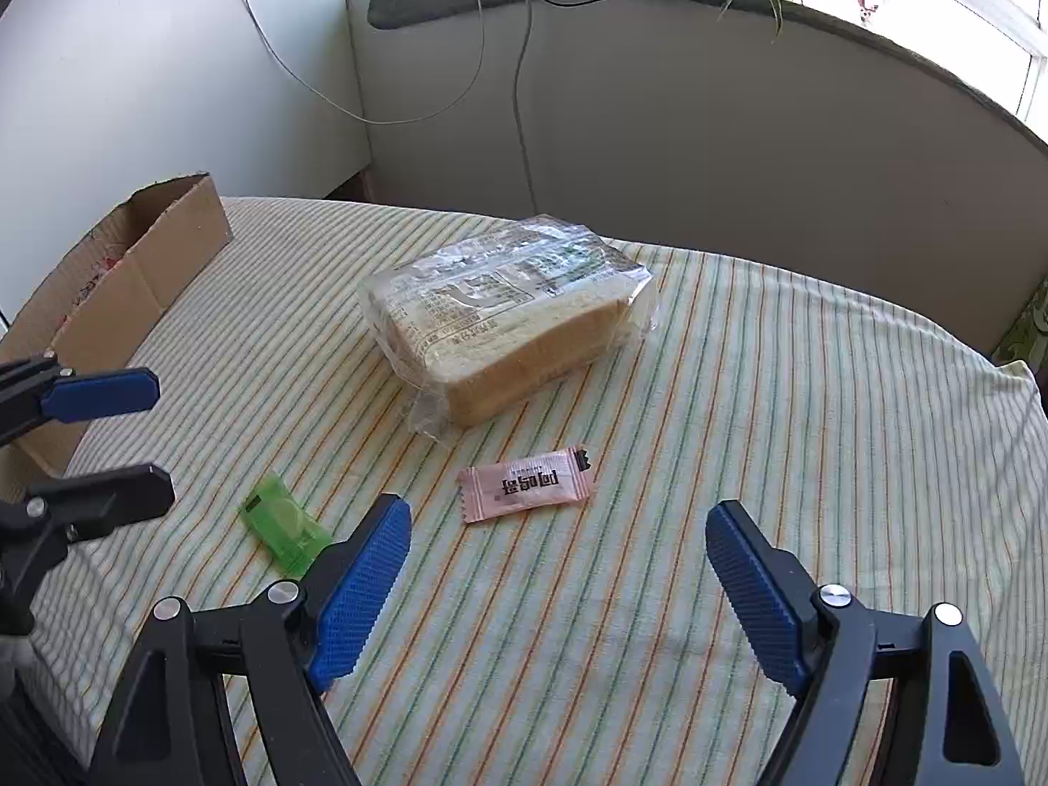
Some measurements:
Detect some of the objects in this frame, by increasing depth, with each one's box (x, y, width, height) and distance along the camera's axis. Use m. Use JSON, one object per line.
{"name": "green snack bag", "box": [240, 471, 93, 108], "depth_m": 0.142}
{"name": "pink candy packet", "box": [459, 447, 134, 76], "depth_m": 0.159}
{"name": "plastic-wrapped bread loaf", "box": [362, 217, 293, 216], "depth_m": 0.161}

